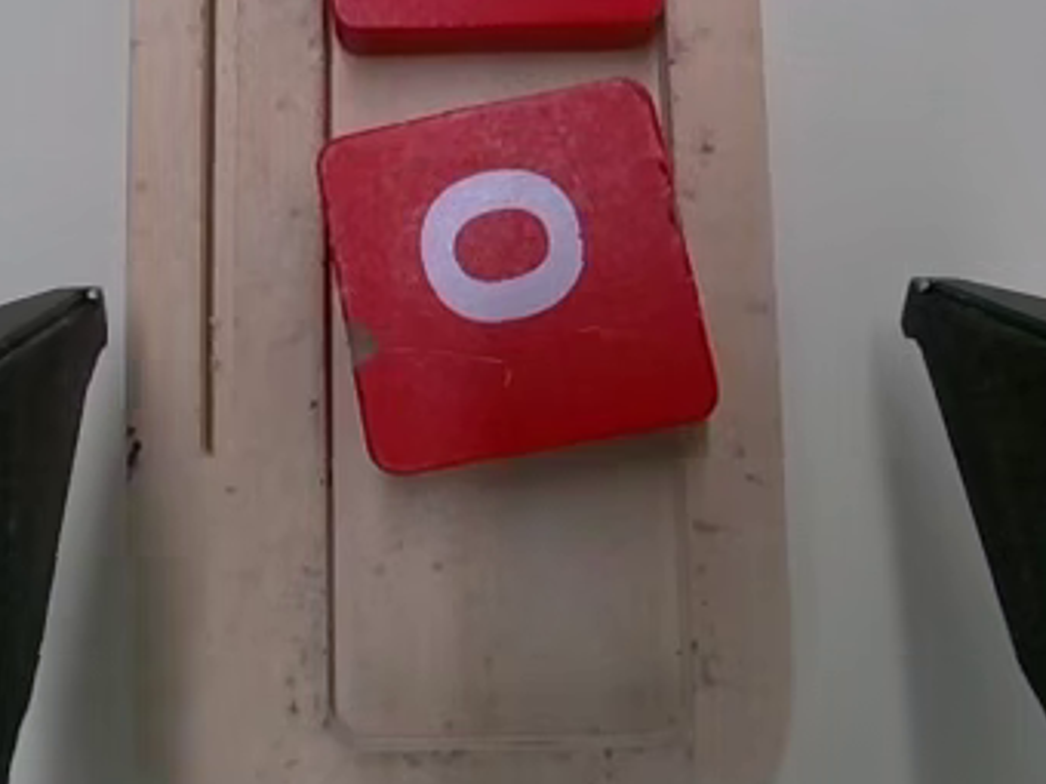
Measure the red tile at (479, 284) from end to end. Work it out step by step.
Actual size ≈ 2.9 cm
Edge pixels: (344, 311), (682, 245)
Size in pixels = √((682 - 344)² + (311 - 245)²) = 344 px
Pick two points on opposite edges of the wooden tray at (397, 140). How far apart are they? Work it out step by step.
Actual size ≈ 5.8 cm
Edge pixels: (133, 145), (764, 135)
Size in pixels = √((764 - 133)² + (145 - 135)²) = 631 px
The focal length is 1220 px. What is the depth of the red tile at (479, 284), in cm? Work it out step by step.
Distance from the camera = focal length · actual size / size in pixels = 1220 · 2.9 / 344 = 10.3 cm
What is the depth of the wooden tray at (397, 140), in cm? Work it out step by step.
Distance from the camera = focal length · actual size / size in pixels = 1220 · 5.8 / 631 = 11.2 cm
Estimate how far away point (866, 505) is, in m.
0.124
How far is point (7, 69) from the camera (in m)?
0.136
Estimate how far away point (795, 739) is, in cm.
12.0
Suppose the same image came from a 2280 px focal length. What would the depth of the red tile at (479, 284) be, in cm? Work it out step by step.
Distance from the camera = focal length · actual size / size in pixels = 2280 · 2.9 / 344 = 19.2 cm
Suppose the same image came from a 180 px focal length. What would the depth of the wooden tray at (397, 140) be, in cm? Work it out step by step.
Distance from the camera = focal length · actual size / size in pixels = 180 · 5.8 / 631 = 1.7 cm
